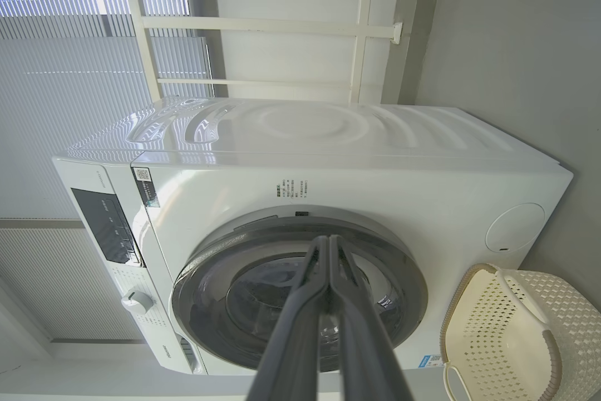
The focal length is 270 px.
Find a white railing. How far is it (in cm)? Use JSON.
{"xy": [358, 29], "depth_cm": 95.4}
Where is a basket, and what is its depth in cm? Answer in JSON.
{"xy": [532, 346], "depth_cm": 51.2}
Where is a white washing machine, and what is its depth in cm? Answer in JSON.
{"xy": [212, 182], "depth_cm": 37.2}
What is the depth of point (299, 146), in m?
0.43
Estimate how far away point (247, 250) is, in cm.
38.8
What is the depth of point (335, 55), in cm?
102.7
